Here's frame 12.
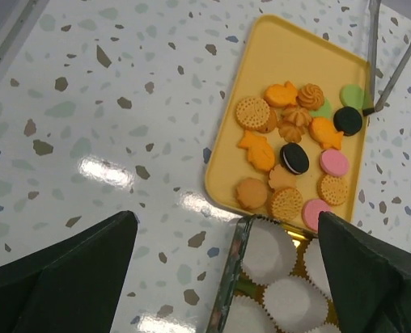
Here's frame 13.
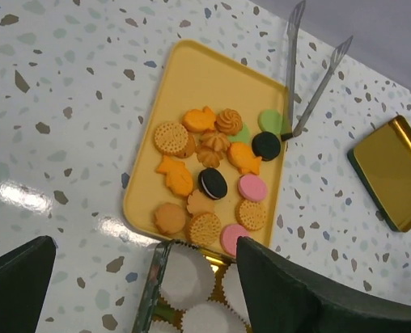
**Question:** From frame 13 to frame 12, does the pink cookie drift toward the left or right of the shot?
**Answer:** right

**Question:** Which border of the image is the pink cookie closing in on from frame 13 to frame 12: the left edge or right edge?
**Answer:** right edge

